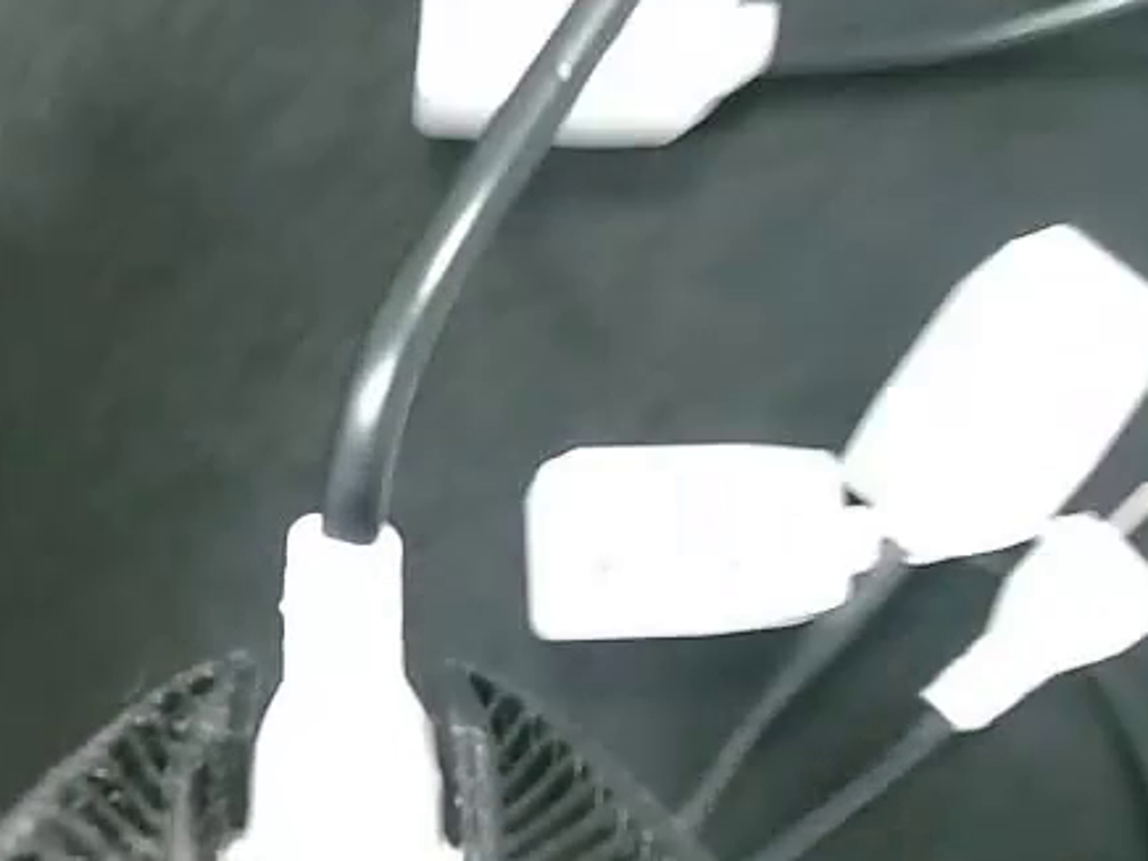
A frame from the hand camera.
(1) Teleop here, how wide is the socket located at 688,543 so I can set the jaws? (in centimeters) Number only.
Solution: 3.1
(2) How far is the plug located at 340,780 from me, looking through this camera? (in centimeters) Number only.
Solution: 12.0
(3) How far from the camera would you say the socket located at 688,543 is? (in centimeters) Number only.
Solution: 19.0
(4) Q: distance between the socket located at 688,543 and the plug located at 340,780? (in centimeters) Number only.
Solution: 8.9
